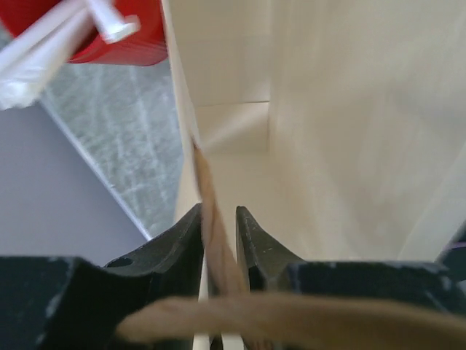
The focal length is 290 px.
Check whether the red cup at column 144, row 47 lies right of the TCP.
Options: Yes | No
No
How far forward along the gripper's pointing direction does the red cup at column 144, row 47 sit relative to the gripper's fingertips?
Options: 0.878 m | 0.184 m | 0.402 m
0.184 m
